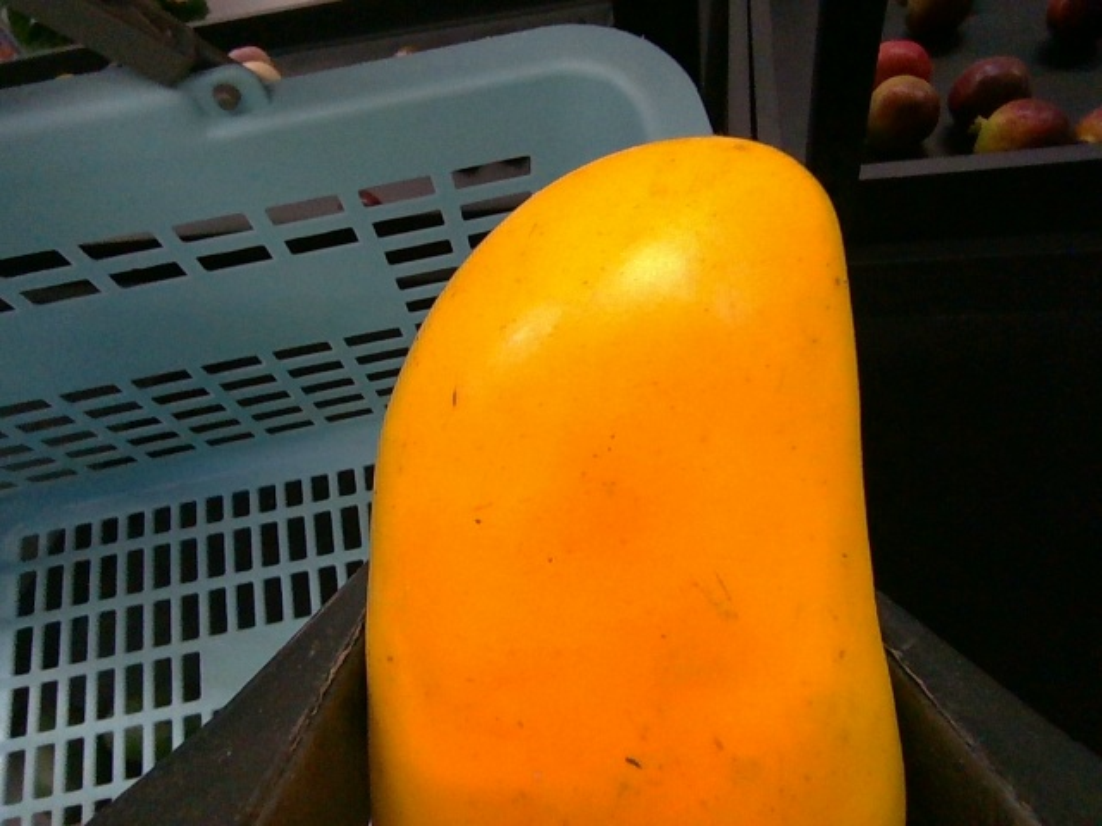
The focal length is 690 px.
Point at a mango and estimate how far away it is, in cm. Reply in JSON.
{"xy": [625, 632], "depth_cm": 6.2}
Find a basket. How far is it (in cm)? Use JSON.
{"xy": [231, 248], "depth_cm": 22.4}
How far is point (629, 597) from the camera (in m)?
0.062
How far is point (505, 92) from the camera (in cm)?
19.6
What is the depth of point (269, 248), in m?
0.227
